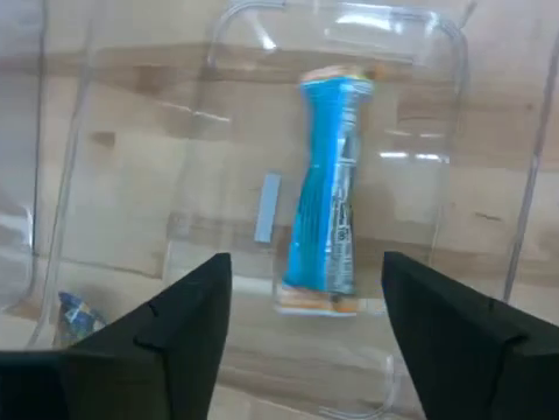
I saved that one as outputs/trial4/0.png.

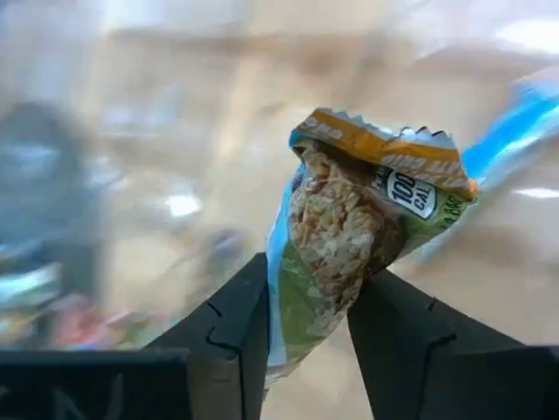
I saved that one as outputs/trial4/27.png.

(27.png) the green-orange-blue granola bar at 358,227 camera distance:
7.7 cm
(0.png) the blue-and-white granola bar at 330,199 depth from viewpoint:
19.0 cm
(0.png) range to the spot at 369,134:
20.8 cm
